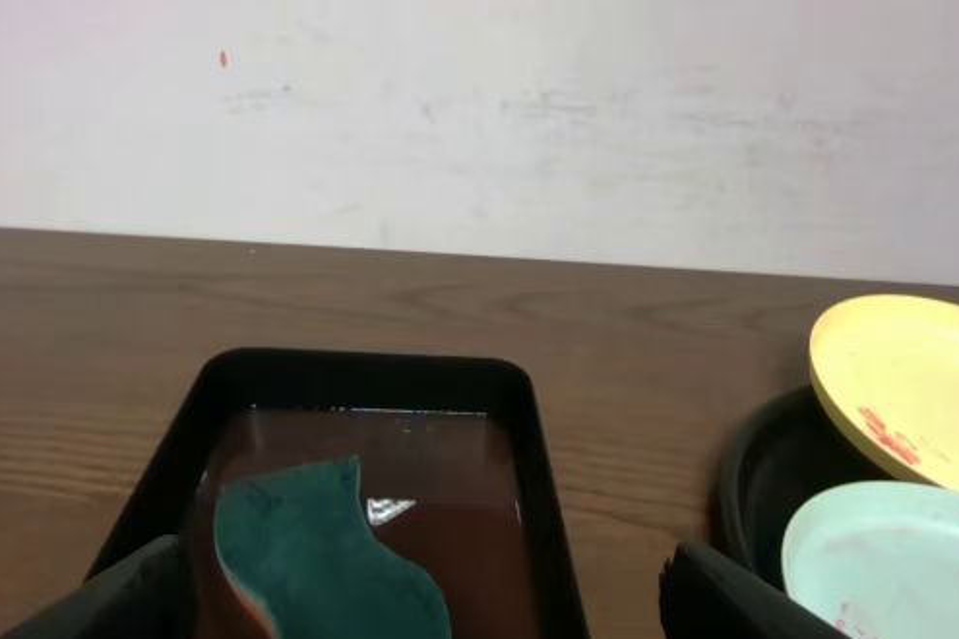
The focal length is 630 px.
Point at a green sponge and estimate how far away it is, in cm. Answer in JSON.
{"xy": [345, 607], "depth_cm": 24.1}
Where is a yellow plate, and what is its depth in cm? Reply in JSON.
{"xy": [927, 370], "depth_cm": 41.1}
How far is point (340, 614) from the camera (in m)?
0.239
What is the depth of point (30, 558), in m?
0.288
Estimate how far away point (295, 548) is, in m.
0.263
